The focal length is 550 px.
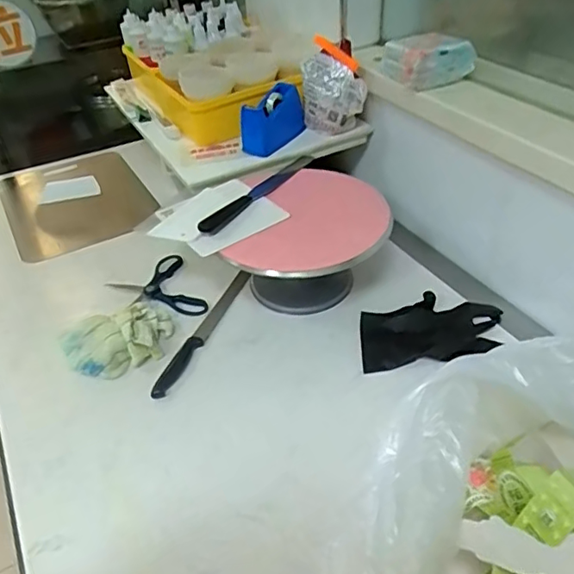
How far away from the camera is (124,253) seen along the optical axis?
1051mm

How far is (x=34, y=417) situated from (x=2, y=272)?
41.8 cm

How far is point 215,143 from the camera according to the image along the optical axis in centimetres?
104.0

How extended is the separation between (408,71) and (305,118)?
0.226 meters

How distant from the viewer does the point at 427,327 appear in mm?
855

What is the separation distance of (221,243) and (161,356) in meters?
0.194

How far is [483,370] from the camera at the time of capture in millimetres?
448

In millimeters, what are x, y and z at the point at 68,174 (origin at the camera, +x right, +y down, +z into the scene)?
(-547, -281, 1377)

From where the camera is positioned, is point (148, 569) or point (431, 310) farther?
point (431, 310)

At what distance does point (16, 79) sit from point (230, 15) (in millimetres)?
1358

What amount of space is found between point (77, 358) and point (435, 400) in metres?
0.568

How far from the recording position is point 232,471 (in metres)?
0.690

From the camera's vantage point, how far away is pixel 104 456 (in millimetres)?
715

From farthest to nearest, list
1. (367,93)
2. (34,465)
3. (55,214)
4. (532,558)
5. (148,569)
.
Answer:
(55,214)
(367,93)
(34,465)
(148,569)
(532,558)

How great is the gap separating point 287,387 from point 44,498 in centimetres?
34.0

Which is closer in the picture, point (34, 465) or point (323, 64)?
point (34, 465)

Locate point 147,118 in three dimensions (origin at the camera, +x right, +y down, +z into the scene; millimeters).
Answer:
(-296, -358, 1169)

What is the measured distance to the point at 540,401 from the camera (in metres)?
0.459

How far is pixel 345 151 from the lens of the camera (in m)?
1.092

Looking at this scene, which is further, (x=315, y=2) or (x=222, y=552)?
(x=315, y=2)

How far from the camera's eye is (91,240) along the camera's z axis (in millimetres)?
1106

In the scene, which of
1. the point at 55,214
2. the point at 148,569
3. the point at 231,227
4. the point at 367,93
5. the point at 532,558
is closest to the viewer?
the point at 532,558

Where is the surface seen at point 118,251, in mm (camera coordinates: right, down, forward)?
(-328, -70, 1071)
